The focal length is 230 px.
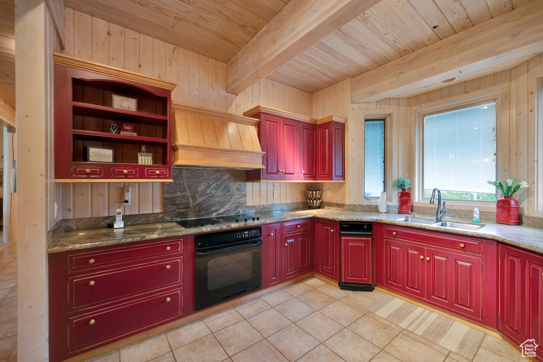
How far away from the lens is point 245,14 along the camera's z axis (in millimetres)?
2146

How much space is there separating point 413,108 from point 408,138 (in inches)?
16.7

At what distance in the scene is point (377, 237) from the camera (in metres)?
2.78

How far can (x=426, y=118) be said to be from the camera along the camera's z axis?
3.26 m

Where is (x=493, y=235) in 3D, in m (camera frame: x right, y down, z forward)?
(1.92, 0.47, 1.96)

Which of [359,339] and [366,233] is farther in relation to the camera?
[366,233]

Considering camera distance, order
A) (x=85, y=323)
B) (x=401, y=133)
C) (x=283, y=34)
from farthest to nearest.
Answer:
(x=401, y=133)
(x=283, y=34)
(x=85, y=323)

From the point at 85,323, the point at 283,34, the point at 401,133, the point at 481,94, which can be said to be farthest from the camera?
the point at 401,133

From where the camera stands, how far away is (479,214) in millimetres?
2650

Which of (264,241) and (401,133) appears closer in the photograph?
(264,241)

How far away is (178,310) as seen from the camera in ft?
6.93

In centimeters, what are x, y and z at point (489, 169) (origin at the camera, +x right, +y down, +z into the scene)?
(260, -14, 271)

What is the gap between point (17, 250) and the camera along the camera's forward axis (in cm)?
146

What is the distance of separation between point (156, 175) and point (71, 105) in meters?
0.83

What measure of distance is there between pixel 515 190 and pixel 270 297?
2850mm

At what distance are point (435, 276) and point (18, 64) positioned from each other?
12.6 ft

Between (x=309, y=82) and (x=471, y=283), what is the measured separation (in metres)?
3.18

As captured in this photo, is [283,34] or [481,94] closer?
[283,34]

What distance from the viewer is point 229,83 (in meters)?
2.96

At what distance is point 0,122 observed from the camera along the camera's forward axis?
12.3 ft

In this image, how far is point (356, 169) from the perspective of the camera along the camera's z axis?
349 centimetres

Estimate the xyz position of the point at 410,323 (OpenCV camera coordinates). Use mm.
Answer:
(1328, 1359, 2166)

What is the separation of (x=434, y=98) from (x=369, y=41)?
1.34m
